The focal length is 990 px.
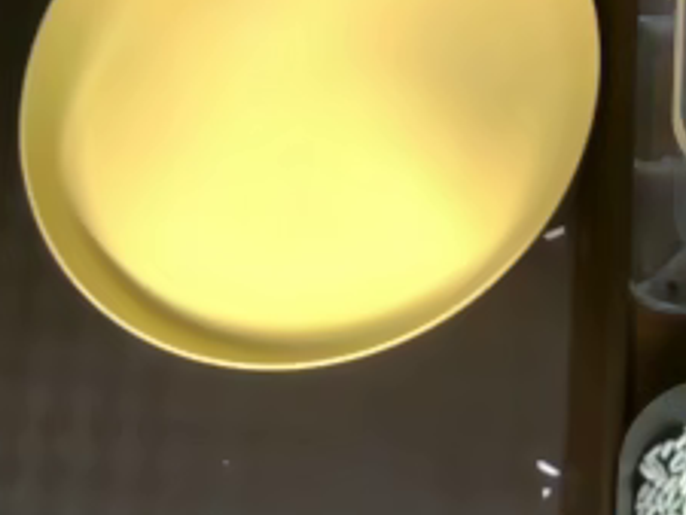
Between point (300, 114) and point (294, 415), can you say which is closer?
point (294, 415)

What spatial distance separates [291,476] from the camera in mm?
305

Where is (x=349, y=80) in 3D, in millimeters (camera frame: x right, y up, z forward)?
(1, 57, 337)

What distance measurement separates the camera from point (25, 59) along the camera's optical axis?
1.198 feet

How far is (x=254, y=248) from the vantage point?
12.84 inches

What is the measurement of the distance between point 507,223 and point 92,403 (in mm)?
145

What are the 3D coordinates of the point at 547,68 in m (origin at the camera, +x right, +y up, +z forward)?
(0.059, 0.056, 0.318)

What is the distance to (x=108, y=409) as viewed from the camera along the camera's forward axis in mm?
321

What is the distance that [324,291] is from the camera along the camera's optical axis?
317 millimetres

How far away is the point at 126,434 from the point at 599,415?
0.15 metres

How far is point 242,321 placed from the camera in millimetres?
320

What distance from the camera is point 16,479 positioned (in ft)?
1.05

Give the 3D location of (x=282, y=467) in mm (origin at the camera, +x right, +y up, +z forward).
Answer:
(-19, -66, 306)

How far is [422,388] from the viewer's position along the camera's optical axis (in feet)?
1.00

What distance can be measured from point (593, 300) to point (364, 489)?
8.7cm

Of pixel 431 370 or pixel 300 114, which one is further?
pixel 300 114

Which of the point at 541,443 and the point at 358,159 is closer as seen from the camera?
the point at 541,443

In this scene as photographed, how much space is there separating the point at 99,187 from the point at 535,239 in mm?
147

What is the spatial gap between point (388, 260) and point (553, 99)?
0.221 feet

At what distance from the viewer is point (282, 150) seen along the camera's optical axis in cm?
33.4

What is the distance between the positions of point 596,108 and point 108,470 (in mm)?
189
